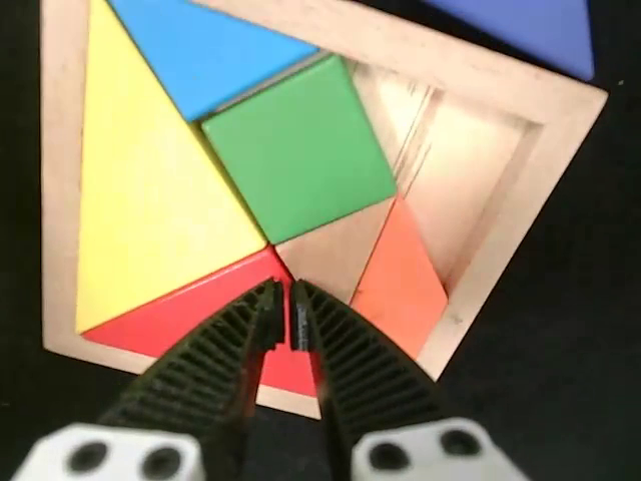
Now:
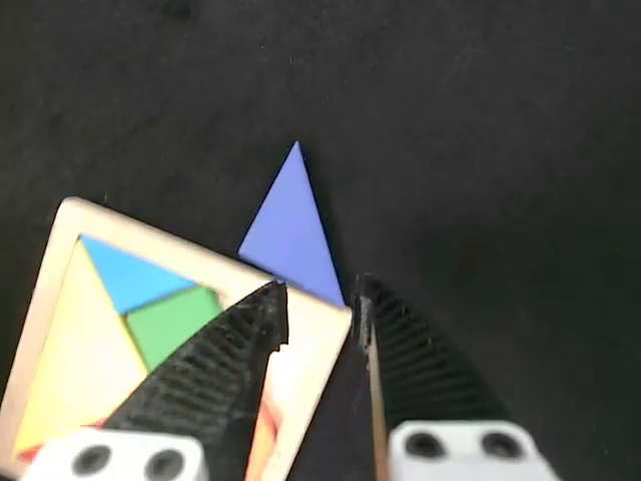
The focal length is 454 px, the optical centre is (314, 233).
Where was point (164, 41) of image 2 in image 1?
out of view
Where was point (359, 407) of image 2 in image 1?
[581, 245]
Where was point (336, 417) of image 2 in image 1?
[542, 262]
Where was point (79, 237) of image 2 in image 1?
out of view
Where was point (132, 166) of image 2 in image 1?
out of view
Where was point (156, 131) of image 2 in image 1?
out of view
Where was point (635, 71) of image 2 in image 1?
out of view
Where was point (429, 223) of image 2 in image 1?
out of view
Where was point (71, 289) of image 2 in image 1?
[102, 82]
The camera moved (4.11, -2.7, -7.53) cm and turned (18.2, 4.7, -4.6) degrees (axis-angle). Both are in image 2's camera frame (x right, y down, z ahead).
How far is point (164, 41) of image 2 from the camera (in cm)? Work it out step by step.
In image 1: out of view, so can't triangulate
Depth by eye ~ 17.3 cm
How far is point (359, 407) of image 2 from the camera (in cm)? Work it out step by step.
In image 1: (581, 245)
Lens distortion: small
Without the rotation = (581, 245) rotated by (-18.2, -4.7, 4.6) degrees = (541, 413)
Parallax in x = 541 - 359 = 182 px
Pixels from centre = 541 - 314 = 227 px
Depth = (focal length * move right - pixels from centre * move ahead) / parallax = (454 * 4.11 - 227 * (-7.53)) / 182 = (1865.94 - (-1709.31)) / 182 = 3575.25 / 182 = 19.6 cm
